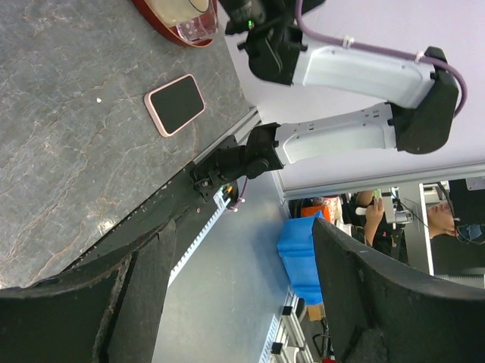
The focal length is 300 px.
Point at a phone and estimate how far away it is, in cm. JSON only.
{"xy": [176, 102], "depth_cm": 51.6}
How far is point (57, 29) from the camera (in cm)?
34.9
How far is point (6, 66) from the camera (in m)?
0.29
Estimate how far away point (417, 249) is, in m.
1.02
